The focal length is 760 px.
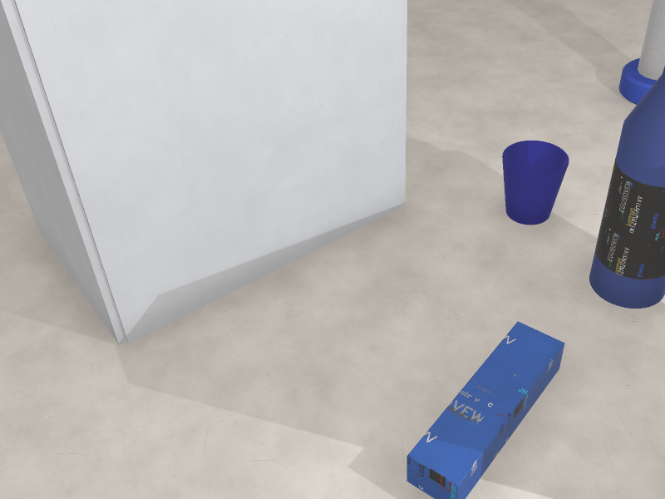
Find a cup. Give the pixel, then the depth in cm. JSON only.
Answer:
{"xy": [532, 190], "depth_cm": 84.0}

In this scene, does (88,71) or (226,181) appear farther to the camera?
(226,181)

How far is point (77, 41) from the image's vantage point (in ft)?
1.913

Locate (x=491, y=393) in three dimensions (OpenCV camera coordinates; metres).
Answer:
(0.136, 0.123, 0.652)

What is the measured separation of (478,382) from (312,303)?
0.211m

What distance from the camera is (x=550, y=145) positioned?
0.870 meters

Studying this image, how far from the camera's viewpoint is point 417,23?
4.305 ft

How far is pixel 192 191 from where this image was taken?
721 mm

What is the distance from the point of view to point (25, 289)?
84.2 centimetres

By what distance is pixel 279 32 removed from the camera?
68.8 centimetres

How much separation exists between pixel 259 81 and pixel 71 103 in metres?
0.175

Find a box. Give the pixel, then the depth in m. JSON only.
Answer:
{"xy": [484, 414], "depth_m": 0.636}

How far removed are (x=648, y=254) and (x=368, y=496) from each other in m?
0.349

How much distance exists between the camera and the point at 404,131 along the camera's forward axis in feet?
2.822

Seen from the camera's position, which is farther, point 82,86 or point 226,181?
point 226,181

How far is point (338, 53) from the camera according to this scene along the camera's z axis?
74.1 cm

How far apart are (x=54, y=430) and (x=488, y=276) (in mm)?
458

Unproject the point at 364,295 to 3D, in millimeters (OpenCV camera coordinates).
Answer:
(34, 49, 806)

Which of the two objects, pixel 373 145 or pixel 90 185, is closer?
pixel 90 185
